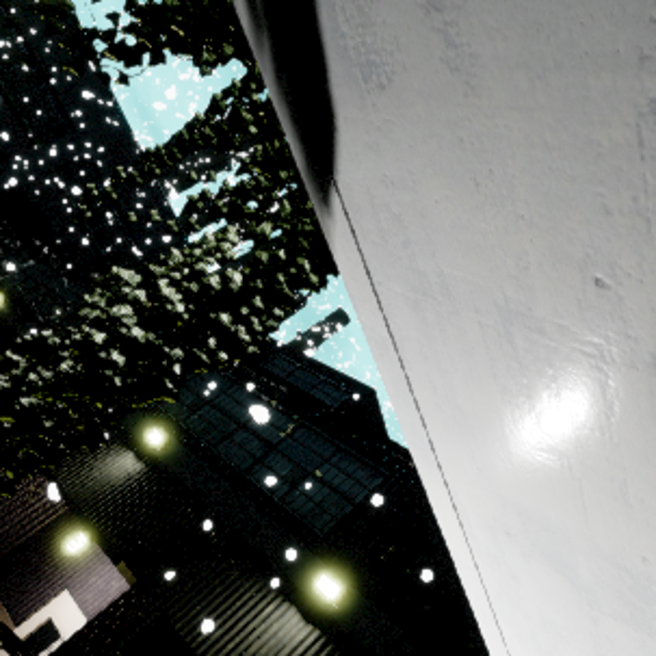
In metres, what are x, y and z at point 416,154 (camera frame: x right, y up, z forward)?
(0.35, 0.67, 2.60)

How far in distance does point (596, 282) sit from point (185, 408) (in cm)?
1452

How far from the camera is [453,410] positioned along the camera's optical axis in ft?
11.8

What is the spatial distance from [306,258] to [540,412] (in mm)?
1454

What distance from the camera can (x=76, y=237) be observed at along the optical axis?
1460 inches

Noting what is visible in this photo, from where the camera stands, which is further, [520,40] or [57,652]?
[57,652]

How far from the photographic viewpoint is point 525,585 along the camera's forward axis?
4208 millimetres

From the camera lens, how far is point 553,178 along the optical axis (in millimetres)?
2100

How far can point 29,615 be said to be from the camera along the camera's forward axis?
15492 millimetres

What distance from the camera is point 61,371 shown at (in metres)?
3.27

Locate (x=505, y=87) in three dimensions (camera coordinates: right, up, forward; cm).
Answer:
(55, 75, 205)

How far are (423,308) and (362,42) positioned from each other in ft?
4.14

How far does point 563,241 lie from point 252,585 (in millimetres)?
10039

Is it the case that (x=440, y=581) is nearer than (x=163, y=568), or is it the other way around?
(x=440, y=581)

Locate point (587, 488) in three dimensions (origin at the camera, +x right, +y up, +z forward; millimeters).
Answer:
(1177, -724, 3004)

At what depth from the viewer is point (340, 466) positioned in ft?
41.9

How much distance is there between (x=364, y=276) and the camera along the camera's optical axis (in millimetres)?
3495

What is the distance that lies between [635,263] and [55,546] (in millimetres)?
17024

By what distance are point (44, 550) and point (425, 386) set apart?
1537 centimetres

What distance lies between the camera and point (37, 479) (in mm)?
17291

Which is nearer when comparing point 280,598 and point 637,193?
point 637,193

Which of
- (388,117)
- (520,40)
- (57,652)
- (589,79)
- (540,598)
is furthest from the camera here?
(57,652)

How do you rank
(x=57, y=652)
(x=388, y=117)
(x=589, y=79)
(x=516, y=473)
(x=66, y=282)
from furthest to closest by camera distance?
(x=66, y=282)
(x=57, y=652)
(x=516, y=473)
(x=388, y=117)
(x=589, y=79)
